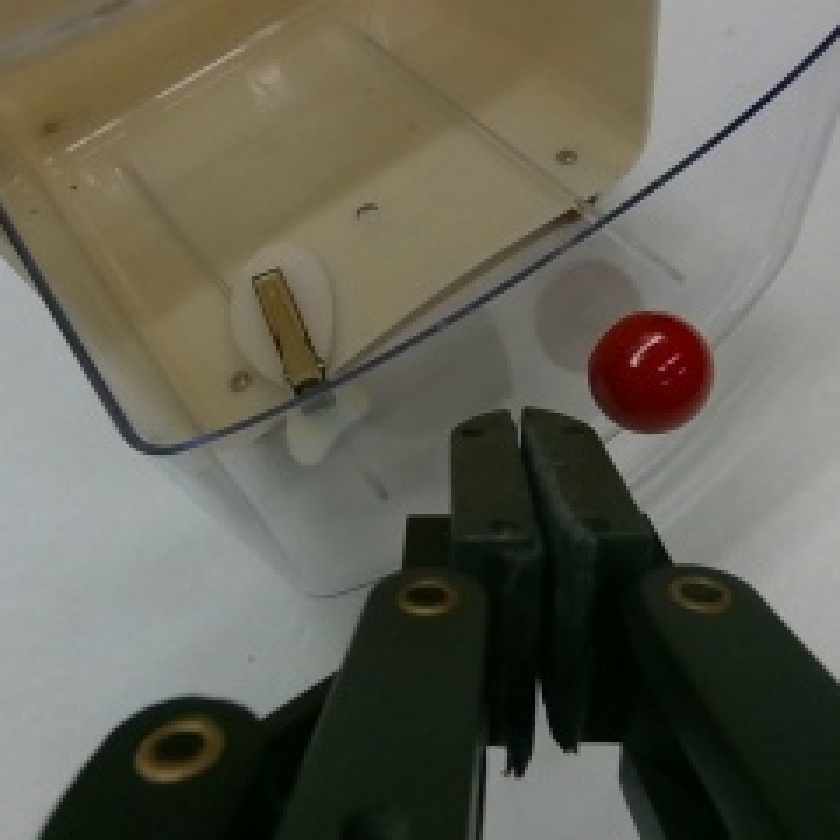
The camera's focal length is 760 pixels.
Input: How wide do my fingers need to spread to hold the red ball knob, in cm? Use a full sentence.
Output: Side to side, the width of the red ball knob is about 1.5 centimetres.
Input: What's the straight distance from the red ball knob seen at (652,372) over to the white disc seen at (313,295), in cm? Use a full sentence.
Output: The white disc lies at a distance from the red ball knob of about 10.6 centimetres.
Input: hey which is further back, the red ball knob or the white disc
Use a full sentence.
Output: Ranking the red ball knob and the white disc by depth, the farther comes out as the white disc.
